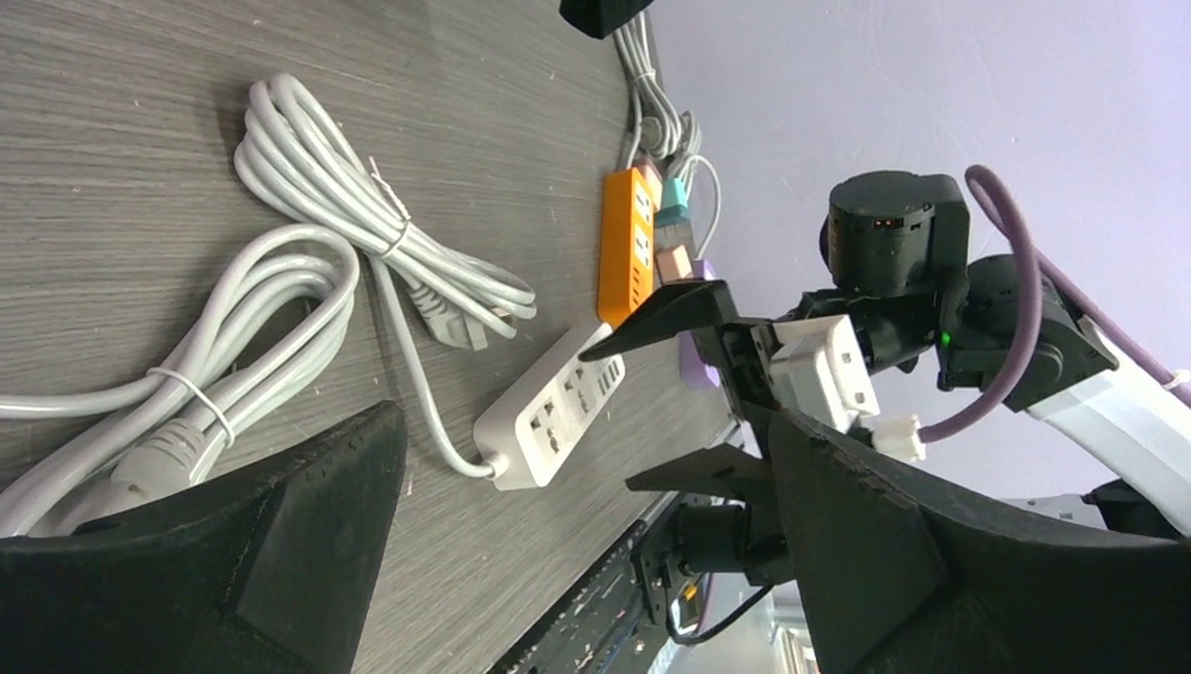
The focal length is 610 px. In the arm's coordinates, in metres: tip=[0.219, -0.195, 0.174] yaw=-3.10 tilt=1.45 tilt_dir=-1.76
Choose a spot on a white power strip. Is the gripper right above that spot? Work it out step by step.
White power strip: at (535, 421)
Where the gripper would land: (202, 481)
Error right in the image ~ 0.167 m
Error up in the image ~ 0.064 m
Image right, in the arm's axes = (cos(yaw), sin(yaw)) = (cos(-3.10), sin(-3.10)) = (-0.999, -0.042)
Image up, in the arm's axes = (-sin(yaw), cos(yaw)) = (0.042, -0.999)
Move = error right * image right + error up * image up = 0.167 * (-0.999, -0.042) + 0.064 * (0.042, -0.999) = (-0.164, -0.071) m
New position = tip + move = (0.219, -0.195) + (-0.164, -0.071) = (0.055, -0.266) m
Length of the move = sqrt((-0.164)**2 + (-0.071)**2) = 0.179 m
Lined up (within 0.02 m)? 0.179 >= 0.02, so no
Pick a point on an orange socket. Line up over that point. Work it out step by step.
Orange socket: at (627, 245)
Where the gripper would land: (202, 481)
Error right in the image ~ 0.287 m
Error up in the image ~ 0.259 m
Image right, in the arm's axes = (cos(yaw), sin(yaw)) = (cos(-3.10), sin(-3.10)) = (-0.999, -0.042)
Image up, in the arm's axes = (-sin(yaw), cos(yaw)) = (0.042, -0.999)
Move = error right * image right + error up * image up = 0.287 * (-0.999, -0.042) + 0.259 * (0.042, -0.999) = (-0.276, -0.271) m
New position = tip + move = (0.219, -0.195) + (-0.276, -0.271) = (-0.057, -0.466) m
Length of the move = sqrt((-0.276)**2 + (-0.271)**2) = 0.387 m
Lined up already (within 0.02 m)? 0.387 >= 0.02, so no
